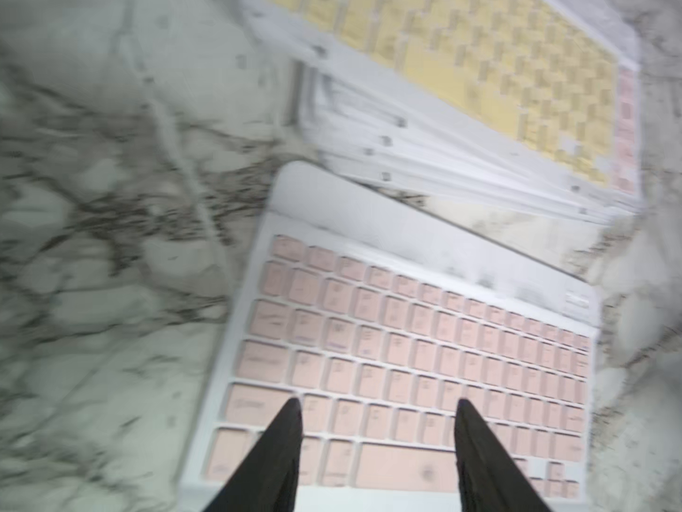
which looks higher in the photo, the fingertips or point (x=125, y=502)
In the photo, the fingertips appear higher than point (x=125, y=502).

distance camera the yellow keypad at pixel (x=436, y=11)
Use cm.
Close to 16.2 cm.

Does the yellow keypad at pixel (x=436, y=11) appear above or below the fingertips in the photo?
In the photo, the yellow keypad at pixel (x=436, y=11) is above the fingertips.

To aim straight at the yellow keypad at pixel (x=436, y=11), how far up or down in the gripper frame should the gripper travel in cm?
Nudge it 11.0 cm up.

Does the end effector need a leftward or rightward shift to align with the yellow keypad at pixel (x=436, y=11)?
Right, I think.

